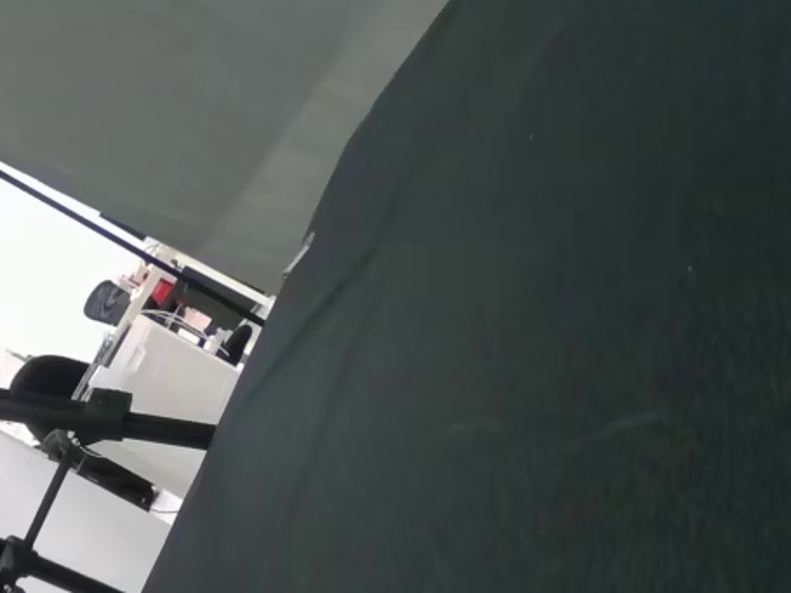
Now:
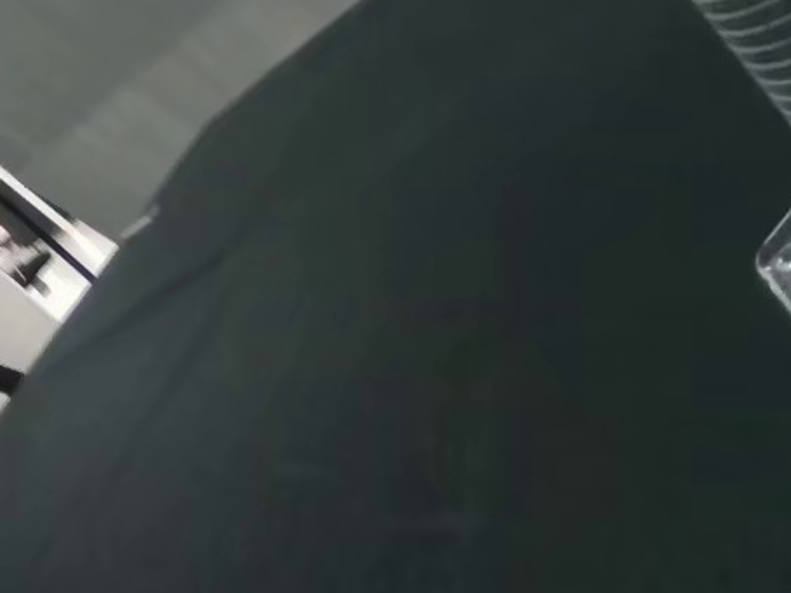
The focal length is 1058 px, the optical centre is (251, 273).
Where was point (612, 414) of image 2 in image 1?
[775, 256]
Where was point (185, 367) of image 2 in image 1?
[350, 367]
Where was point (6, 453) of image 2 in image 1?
[210, 497]
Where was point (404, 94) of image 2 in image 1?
[520, 38]
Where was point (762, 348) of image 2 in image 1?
out of view
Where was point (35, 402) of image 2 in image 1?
[229, 443]
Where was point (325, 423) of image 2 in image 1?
[484, 372]
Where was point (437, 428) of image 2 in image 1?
[593, 338]
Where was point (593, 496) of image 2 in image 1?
[767, 348]
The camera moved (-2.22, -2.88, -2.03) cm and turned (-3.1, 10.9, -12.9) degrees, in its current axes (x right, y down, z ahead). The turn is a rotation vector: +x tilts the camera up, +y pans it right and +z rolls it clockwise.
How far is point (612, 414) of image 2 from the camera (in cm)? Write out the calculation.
Match in image 1: (775, 256)
Lens distortion: small
Corrected for the turn = (775, 256) rotated by (3.1, -10.9, 12.9) degrees = (542, 290)
Disparity in y = 290 − 414 = -124 px
Pixels from centre = 290 − 273 = 17 px
Depth = (focal length × move down − pixels from centre × move ahead) / disparity = (1058 × (-2.88) − 17 × (-2.03)) / (-124) = (-3047.04 − (-34.51)) / (-124) = -3012.53 / (-124) = 24.3 cm
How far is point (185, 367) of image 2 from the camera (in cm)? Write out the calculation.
Match in image 1: (350, 367)
Lens distortion: small
Corrected for the turn = (350, 367) rotated by (3.1, -10.9, 12.9) degrees = (133, 307)
Disparity in y = 307 − 367 = -60 px
Pixels from centre = 307 − 273 = 34 px
Depth = (focal length × move down − pixels from centre × move ahead) / disparity = (1058 × (-2.88) − 34 × (-2.03)) / (-60) = (-3047.04 − (-69.02)) / (-60) = -2978.02 / (-60) = 49.6 cm
